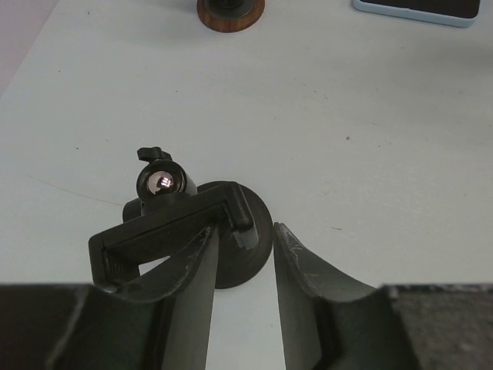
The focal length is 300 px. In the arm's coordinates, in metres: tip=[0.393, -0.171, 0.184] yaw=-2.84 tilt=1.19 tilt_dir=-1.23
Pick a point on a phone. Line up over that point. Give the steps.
Phone: at (457, 13)
Where the gripper would land: (245, 223)
Offset right in the image ≈ 0.243 m
Offset up in the image ≈ 0.283 m
Image right, in the arm's axes = (cos(yaw), sin(yaw)) = (cos(-2.84), sin(-2.84)) = (-0.955, -0.297)
Image up, in the arm's axes = (-sin(yaw), cos(yaw)) = (0.297, -0.955)
Move = offset right × image right + offset up × image up = 0.243 × (-0.955, -0.297) + 0.283 × (0.297, -0.955) = (-0.148, -0.342) m
Goal = tip + move = (0.393, -0.171) + (-0.148, -0.342) = (0.245, -0.513) m
Distance to move = √((-0.148)² + (-0.342)²) = 0.373 m
Lined up before moving (within 0.02 m)? 0.373 ≥ 0.02, so no
